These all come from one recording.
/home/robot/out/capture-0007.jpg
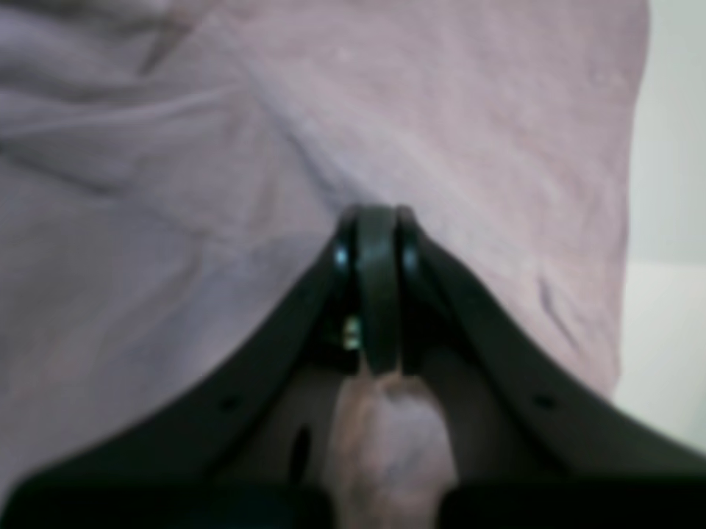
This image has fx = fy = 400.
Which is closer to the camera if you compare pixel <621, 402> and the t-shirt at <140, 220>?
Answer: It's the t-shirt at <140, 220>.
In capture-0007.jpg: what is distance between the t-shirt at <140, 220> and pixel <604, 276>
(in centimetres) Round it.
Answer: Looks like 17 centimetres.
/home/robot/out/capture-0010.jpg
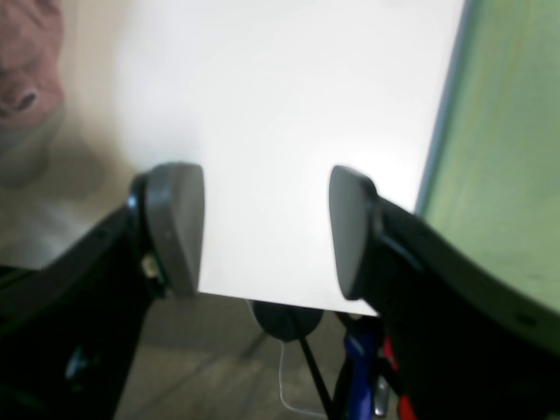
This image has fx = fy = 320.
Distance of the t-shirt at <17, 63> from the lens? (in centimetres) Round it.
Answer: Depth: 17 centimetres.
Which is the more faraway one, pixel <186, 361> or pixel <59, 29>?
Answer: My answer is pixel <186, 361>.
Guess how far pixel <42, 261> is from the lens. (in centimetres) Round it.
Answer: The depth is 21 centimetres.
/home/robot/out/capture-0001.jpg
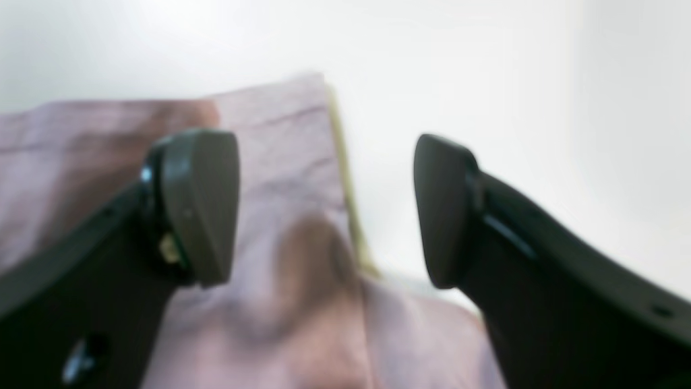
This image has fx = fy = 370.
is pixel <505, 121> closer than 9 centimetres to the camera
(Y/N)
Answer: N
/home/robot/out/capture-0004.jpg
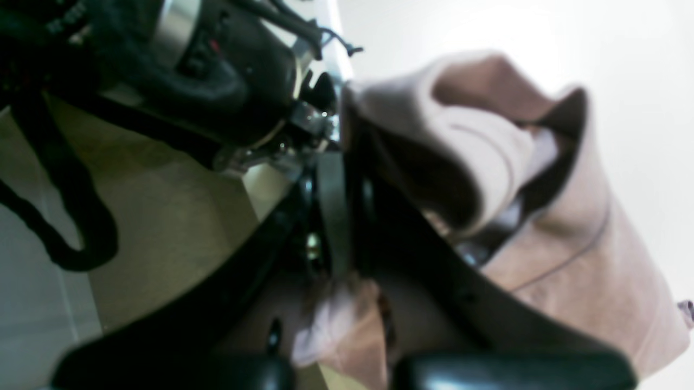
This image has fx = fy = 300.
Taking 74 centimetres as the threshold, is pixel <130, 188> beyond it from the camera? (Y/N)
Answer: Y
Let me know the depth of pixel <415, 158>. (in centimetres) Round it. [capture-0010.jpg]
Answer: Pixel <415, 158> sits about 23 centimetres away.
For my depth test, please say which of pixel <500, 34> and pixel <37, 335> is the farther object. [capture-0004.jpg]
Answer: Probably pixel <37, 335>.
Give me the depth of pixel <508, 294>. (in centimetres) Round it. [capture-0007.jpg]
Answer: It's roughly 15 centimetres from the lens.
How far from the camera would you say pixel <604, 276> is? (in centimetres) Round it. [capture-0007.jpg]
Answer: Looks like 15 centimetres.
